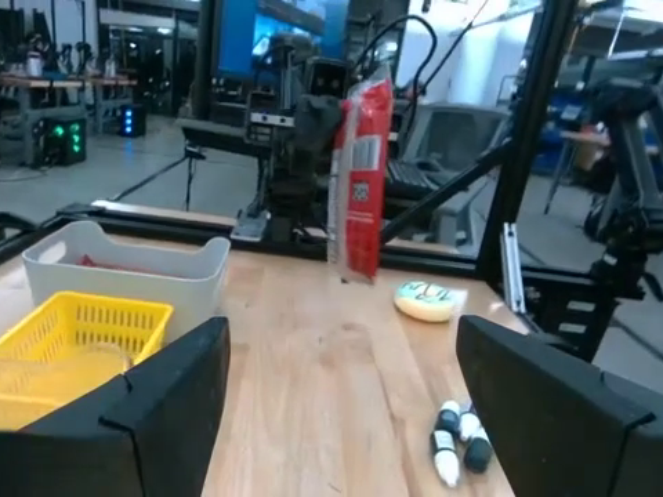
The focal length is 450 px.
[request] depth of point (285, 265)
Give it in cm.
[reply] 71.0 centimetres
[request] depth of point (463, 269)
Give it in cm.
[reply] 78.1 centimetres
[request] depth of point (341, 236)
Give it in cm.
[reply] 40.7 centimetres
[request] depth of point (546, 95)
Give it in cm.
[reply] 69.2 centimetres
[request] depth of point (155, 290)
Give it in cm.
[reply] 42.4 centimetres
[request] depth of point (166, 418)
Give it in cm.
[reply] 6.8 centimetres
